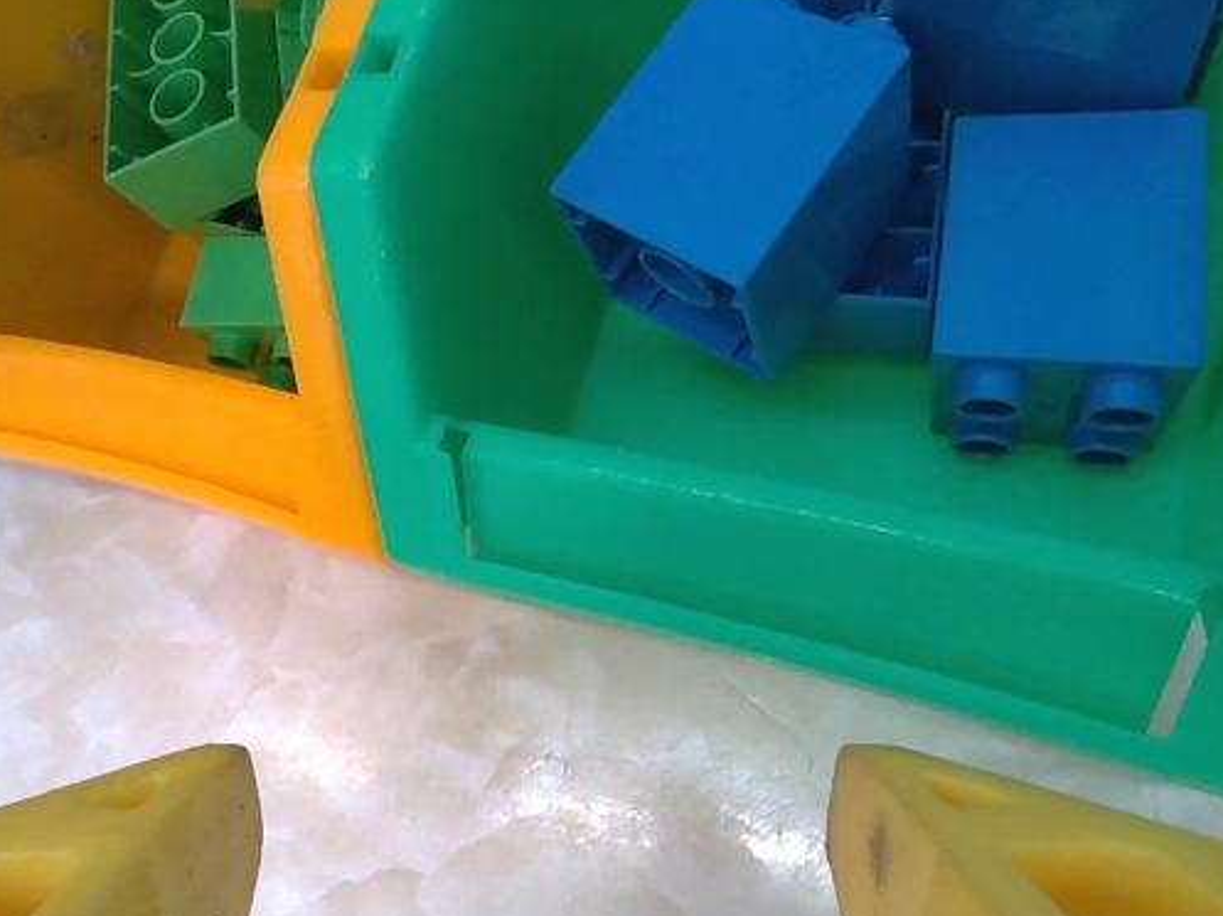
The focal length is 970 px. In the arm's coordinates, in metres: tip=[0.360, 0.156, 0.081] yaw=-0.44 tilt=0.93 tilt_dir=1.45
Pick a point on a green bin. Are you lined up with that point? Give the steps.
Green bin: pixel (564, 321)
Spot straight below the gripper: (716, 818)
Error right in the image ≈ -0.015 m
Error up in the image ≈ 0.080 m
Image right, in the arm's axes = (cos(yaw), sin(yaw)) = (cos(-0.44), sin(-0.44)) = (0.905, -0.426)
Image up, in the arm's axes = (-sin(yaw), cos(yaw)) = (0.426, 0.905)
Move = error right * image right + error up * image up = -0.015 * (0.905, -0.426) + 0.080 * (0.426, 0.905) = (0.021, 0.079) m
New position = tip + move = (0.360, 0.156) + (0.021, 0.079) = (0.381, 0.235) m
Distance to move = sqrt(0.021^2 + 0.079^2) = 0.082 m
Lined up (within 0.02 m)? 0.082 >= 0.02, so no
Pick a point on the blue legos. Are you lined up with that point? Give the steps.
Blue legos: pixel (749, 163)
Spot straight below the gripper: (716, 818)
Error right in the image ≈ 0.025 m
Error up in the image ≈ 0.075 m
Image right, in the arm's axes = (cos(yaw), sin(yaw)) = (cos(-0.44), sin(-0.44)) = (0.905, -0.426)
Image up, in the arm's axes = (-sin(yaw), cos(yaw)) = (0.426, 0.905)
Move = error right * image right + error up * image up = 0.025 * (0.905, -0.426) + 0.075 * (0.426, 0.905) = (0.055, 0.057) m
New position = tip + move = (0.360, 0.156) + (0.055, 0.057) = (0.415, 0.213) m
Distance to move = sqrt(0.055^2 + 0.057^2) = 0.079 m
Lined up (within 0.02 m)? 0.079 >= 0.02, so no
